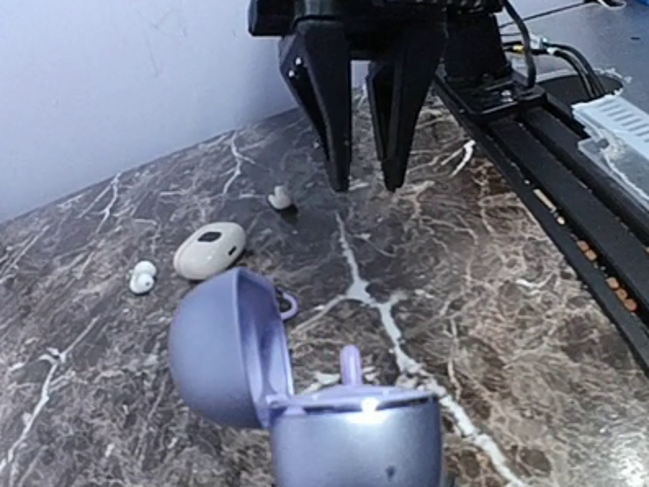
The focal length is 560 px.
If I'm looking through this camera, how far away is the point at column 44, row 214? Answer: 683 mm.
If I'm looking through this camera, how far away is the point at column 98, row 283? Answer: 444 mm.
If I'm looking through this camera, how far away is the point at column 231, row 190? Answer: 518 mm.
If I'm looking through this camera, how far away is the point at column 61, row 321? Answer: 412 mm.
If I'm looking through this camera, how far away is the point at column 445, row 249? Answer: 322 mm.
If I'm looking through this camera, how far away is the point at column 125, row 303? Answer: 401 mm.
